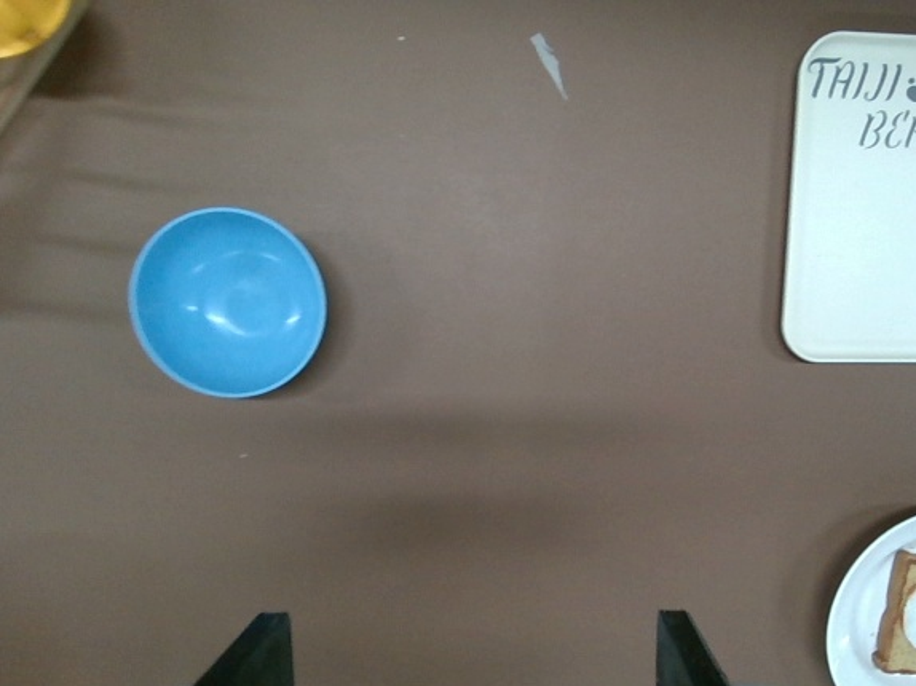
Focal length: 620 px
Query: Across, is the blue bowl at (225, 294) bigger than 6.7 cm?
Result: Yes.
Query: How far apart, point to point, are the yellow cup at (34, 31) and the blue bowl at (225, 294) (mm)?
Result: Approx. 189 mm.
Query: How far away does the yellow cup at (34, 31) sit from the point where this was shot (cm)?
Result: Approx. 38.0 cm.
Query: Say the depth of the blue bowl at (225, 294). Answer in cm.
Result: Approx. 46.9 cm.
